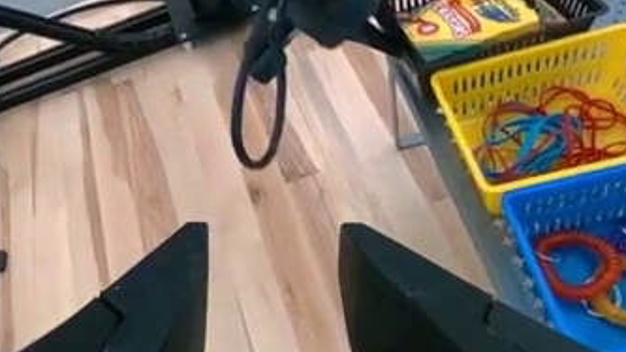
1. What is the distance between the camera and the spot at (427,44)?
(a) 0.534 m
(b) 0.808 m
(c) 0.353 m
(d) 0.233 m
(a)
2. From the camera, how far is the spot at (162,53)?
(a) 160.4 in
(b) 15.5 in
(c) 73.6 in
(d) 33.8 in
(d)
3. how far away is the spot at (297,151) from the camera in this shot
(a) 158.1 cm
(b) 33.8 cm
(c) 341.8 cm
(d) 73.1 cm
(d)
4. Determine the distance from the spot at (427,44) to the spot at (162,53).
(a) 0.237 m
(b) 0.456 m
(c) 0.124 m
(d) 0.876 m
(b)
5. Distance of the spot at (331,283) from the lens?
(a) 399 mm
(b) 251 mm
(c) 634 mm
(c)
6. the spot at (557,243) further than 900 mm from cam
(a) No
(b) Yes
(a)
